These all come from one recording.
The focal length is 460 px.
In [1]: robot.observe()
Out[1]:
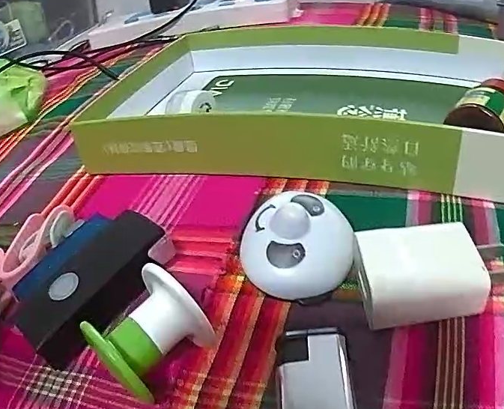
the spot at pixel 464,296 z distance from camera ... 13.0 cm.
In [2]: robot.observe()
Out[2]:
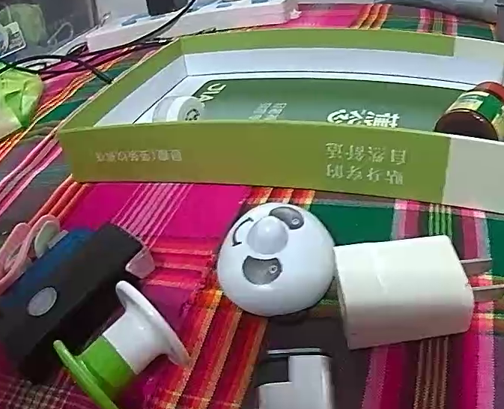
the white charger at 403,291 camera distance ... 12.7 cm.
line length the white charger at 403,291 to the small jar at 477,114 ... 10.4 cm.
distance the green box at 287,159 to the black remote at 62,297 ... 10.8 cm.
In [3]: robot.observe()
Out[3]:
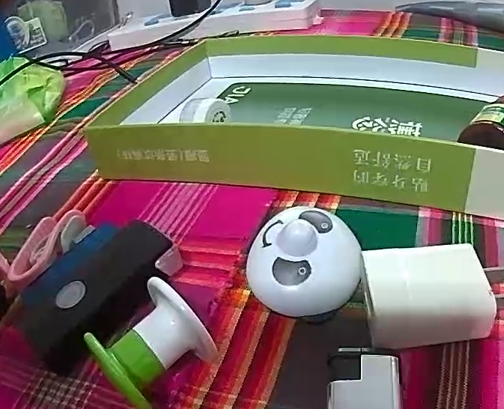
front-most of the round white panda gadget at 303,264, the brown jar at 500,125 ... The round white panda gadget.
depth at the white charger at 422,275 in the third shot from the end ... 13.2 cm.
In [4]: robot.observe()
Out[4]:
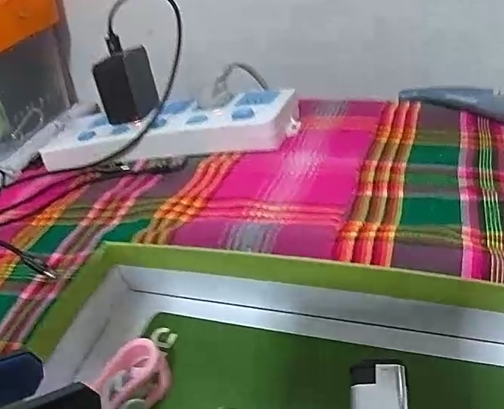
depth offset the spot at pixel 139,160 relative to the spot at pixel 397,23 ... -8.0 cm.
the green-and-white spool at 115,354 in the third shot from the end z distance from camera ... 12.6 cm.
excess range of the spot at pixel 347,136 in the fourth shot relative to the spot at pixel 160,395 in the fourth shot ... 17.5 cm.
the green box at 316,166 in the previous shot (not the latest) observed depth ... 20.4 cm.
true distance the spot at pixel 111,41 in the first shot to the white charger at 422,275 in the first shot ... 51.7 cm.
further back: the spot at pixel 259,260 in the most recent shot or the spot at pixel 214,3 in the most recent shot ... The spot at pixel 214,3 in the most recent shot.
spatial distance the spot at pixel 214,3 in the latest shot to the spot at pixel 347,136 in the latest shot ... 30.0 cm.
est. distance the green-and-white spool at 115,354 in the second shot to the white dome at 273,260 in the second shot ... 5.9 cm.
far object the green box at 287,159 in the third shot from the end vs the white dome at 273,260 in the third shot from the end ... The green box.
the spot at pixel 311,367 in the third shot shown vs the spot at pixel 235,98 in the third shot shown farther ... The spot at pixel 235,98 in the third shot shown.
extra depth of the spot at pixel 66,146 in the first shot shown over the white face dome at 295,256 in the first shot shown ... 15.9 cm.
